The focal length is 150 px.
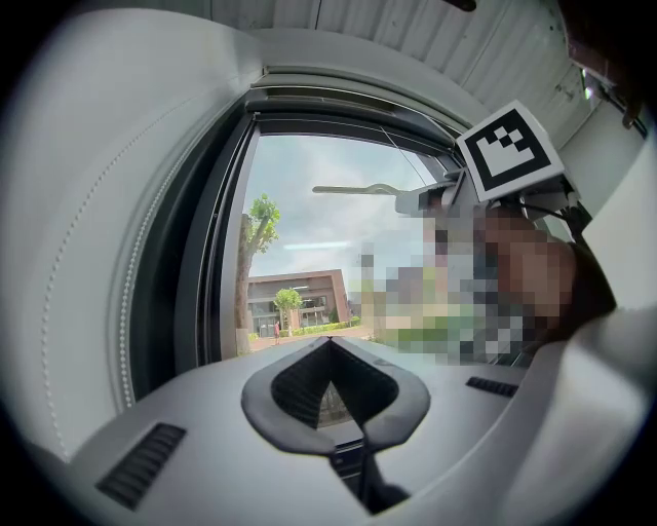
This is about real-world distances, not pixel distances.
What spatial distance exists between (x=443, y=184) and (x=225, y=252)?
276mm

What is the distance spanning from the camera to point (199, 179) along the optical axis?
0.610 ft

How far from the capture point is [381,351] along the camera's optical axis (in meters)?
0.079

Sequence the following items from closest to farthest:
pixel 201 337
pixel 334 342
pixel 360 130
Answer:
pixel 334 342, pixel 201 337, pixel 360 130

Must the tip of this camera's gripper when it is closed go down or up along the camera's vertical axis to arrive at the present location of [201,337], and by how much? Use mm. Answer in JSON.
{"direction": "down", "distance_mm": 30}

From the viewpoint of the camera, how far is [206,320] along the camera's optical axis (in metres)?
0.145

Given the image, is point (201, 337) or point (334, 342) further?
point (201, 337)

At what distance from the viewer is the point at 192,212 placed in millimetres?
172

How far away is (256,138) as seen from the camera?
36.1cm

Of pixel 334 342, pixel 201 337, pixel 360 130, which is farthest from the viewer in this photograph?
pixel 360 130

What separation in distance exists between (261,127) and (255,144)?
8.6cm

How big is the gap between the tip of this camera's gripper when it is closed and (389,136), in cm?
62.9

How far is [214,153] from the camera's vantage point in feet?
0.712

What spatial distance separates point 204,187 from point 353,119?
19.07 inches

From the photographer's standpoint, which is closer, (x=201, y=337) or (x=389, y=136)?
(x=201, y=337)

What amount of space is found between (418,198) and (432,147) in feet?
1.983

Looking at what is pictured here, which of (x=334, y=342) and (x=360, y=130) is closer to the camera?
(x=334, y=342)

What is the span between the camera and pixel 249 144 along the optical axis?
308 mm

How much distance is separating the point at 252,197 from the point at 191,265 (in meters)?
0.236

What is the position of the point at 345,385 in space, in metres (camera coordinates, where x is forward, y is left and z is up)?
(0.082, -0.011, -0.079)

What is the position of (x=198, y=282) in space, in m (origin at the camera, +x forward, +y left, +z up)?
(0.141, 0.143, -0.023)

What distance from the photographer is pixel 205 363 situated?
123 millimetres

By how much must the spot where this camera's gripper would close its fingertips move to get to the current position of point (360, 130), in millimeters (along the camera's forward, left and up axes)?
(311, -99, 485)

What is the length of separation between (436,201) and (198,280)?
10.53 inches

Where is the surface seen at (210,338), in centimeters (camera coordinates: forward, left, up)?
(14.3, 13.7, -9.0)

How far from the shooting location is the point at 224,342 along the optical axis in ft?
0.514
